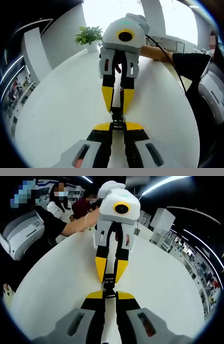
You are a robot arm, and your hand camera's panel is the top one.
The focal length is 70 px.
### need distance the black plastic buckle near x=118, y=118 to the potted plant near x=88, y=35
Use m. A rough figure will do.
0.90 m

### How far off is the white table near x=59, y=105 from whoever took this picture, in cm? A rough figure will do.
19 cm

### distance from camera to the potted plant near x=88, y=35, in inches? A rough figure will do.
26 in

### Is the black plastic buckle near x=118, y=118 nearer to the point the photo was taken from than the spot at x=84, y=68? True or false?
true

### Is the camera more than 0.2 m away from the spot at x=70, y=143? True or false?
false

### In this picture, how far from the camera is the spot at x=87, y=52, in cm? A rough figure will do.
80 cm

